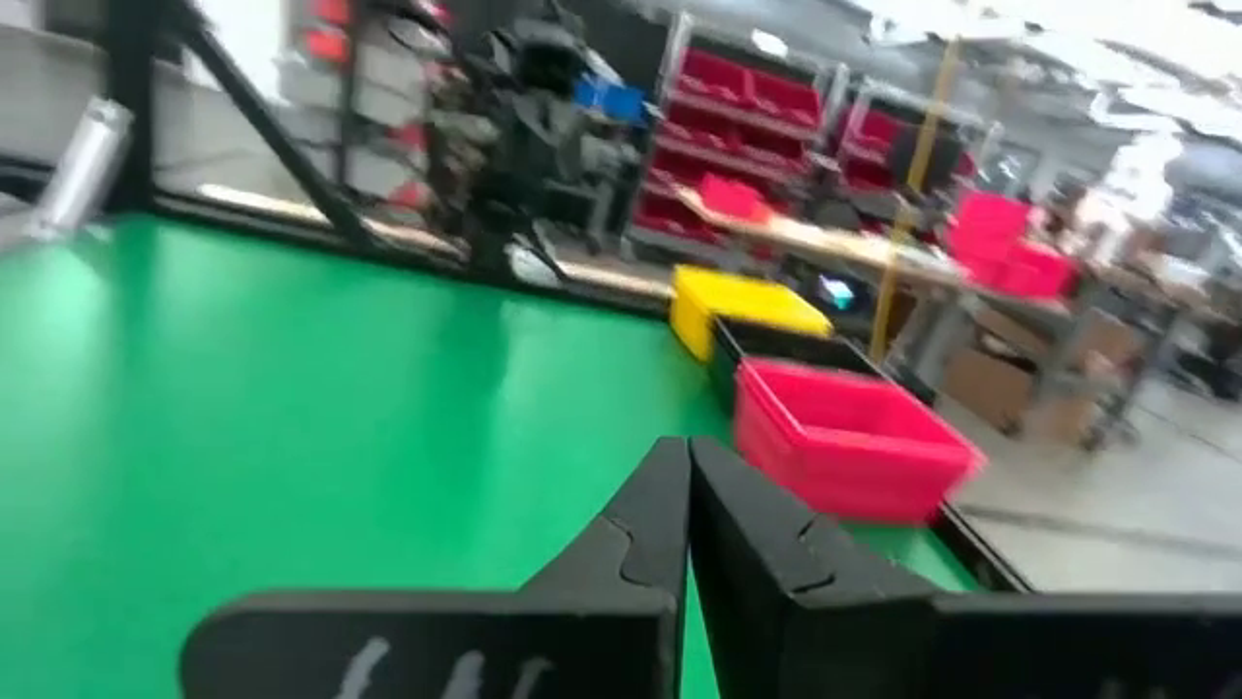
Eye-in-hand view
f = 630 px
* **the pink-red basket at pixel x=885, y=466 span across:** 6.6 in
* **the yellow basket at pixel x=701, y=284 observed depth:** 27.9 in
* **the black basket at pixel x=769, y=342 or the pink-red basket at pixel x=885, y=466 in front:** the pink-red basket
